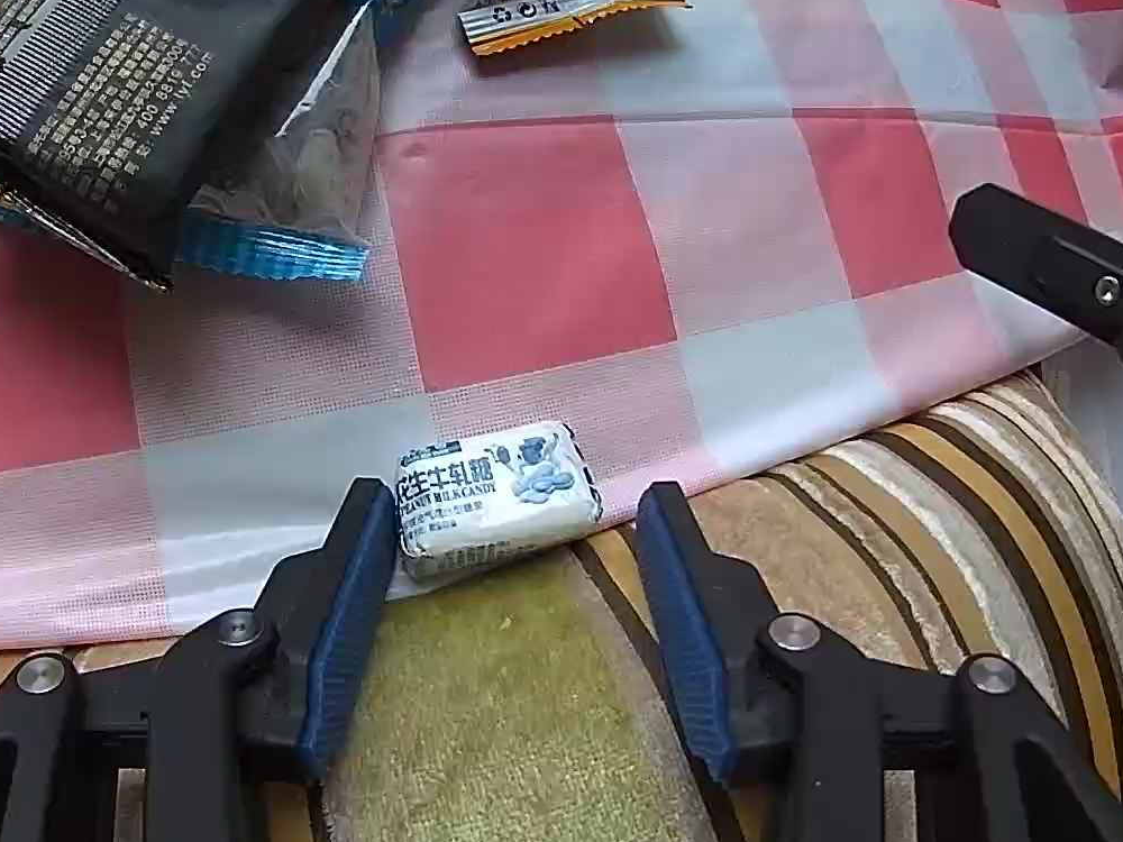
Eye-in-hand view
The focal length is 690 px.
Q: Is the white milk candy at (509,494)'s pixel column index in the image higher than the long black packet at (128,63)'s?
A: Yes
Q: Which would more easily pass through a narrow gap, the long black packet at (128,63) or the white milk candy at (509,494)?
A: The white milk candy
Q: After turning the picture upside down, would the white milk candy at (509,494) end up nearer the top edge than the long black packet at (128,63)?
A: Yes
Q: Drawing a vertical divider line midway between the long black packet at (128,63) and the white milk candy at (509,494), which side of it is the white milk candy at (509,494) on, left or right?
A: Right
